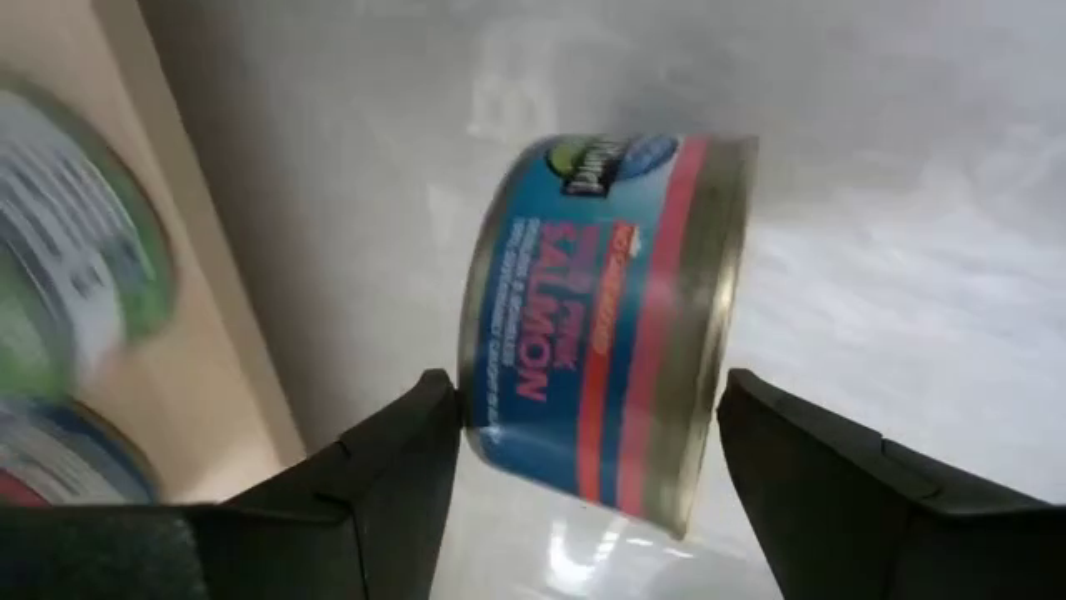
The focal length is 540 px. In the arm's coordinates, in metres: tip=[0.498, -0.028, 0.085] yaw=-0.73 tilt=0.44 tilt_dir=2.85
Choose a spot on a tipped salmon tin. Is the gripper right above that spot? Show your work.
Tipped salmon tin: at (610, 325)
Going straight down, the gripper lands at: (587, 399)
Error right in the image ~ 0.006 m
Error up in the image ~ 0.025 m
Image right, in the arm's axes = (cos(yaw), sin(yaw)) = (cos(-0.73), sin(-0.73)) = (0.745, -0.667)
Image up, in the arm's axes = (-sin(yaw), cos(yaw)) = (0.667, 0.745)
Move = error right * image right + error up * image up = 0.006 * (0.745, -0.667) + 0.025 * (0.667, 0.745) = (0.021, 0.015) m
New position = tip + move = (0.498, -0.028) + (0.021, 0.015) = (0.519, -0.013) m
Distance to move = sqrt(0.021**2 + 0.015**2) = 0.026 m
Lined up (within 0.02 m)? 0.026 >= 0.02, so no
